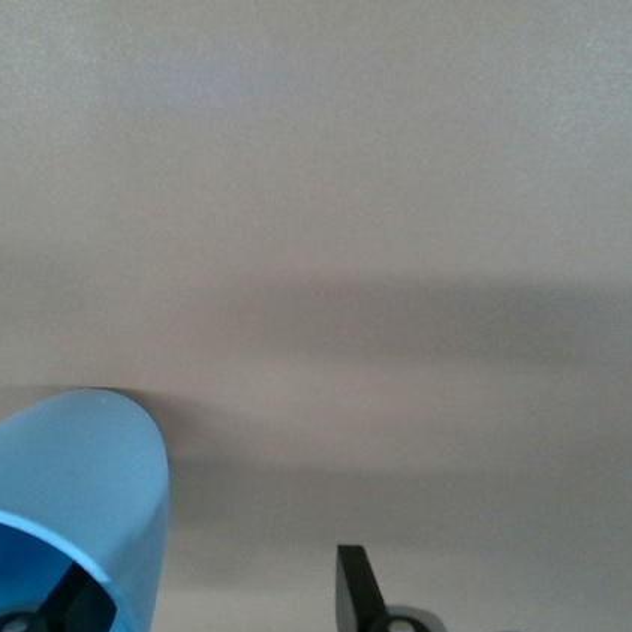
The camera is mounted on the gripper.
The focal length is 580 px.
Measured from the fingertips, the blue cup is 54 millimeters away.
